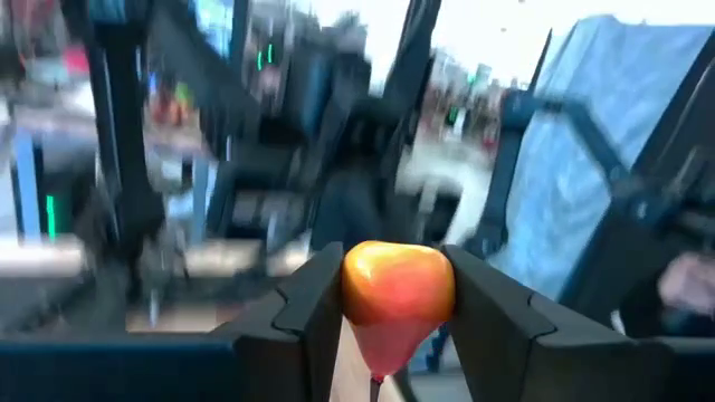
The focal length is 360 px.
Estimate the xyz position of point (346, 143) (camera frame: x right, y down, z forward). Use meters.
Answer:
(-0.009, -0.043, 0.257)

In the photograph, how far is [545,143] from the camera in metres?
2.292

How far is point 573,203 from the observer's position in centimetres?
215.5

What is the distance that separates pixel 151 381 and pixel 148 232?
0.526m

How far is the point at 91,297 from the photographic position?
32.7cm

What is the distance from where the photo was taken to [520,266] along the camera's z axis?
2409mm

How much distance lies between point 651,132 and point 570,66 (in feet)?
1.766

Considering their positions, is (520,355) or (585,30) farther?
(585,30)

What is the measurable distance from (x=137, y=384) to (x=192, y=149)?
5.303 ft

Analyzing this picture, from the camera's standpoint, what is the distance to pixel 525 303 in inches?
2.72

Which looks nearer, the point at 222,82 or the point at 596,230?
the point at 222,82

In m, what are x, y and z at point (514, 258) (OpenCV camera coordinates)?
(1.045, 0.367, 2.438)

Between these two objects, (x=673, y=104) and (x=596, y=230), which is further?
(x=596, y=230)

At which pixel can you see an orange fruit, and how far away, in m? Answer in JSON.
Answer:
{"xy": [398, 296], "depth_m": 0.085}

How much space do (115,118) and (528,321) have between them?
1.614 feet

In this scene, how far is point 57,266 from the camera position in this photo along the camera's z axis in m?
0.549

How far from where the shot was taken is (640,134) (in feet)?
5.592

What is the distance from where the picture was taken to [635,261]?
6.133 ft
